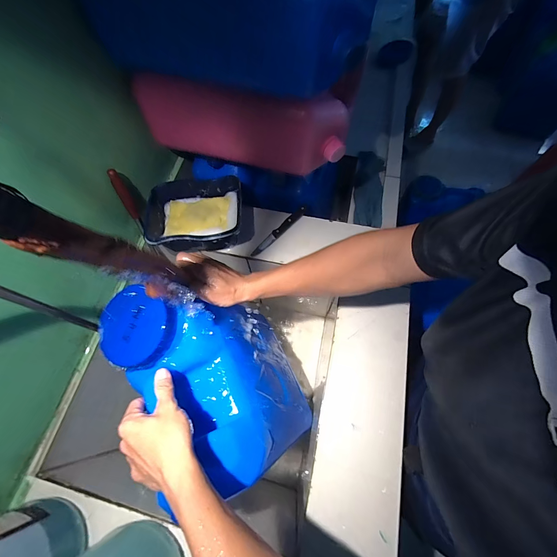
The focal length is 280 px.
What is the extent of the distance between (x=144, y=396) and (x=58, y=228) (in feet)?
0.87

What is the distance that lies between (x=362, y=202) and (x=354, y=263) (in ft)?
1.73

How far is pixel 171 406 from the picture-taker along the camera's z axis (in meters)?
0.33

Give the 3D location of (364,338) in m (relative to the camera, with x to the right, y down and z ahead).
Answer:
(0.170, 0.119, 0.550)

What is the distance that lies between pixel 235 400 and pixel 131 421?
0.14m

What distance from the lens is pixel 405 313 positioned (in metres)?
0.56

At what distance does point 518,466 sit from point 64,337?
2.142ft

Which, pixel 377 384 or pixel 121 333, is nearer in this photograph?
pixel 121 333

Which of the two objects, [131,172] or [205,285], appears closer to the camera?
[205,285]

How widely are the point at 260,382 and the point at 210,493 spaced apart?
0.21 metres

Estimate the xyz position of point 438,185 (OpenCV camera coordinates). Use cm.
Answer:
(70.9, -41.3, 122.8)

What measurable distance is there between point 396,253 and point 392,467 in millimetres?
368

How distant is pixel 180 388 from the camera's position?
419 mm

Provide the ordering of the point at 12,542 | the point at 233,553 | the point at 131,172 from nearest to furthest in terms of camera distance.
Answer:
the point at 233,553
the point at 12,542
the point at 131,172

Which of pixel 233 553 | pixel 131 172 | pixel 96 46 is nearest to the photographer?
pixel 233 553

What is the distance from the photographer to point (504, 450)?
0.769 feet

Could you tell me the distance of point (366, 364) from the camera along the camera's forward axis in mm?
532

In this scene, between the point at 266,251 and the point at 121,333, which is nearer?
the point at 121,333

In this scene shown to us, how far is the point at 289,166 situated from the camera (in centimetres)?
61.2

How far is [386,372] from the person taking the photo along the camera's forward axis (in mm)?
524

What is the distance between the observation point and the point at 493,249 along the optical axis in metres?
0.25

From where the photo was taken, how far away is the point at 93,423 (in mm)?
721

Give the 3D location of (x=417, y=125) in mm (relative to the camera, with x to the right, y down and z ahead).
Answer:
(927, -1015, 1842)
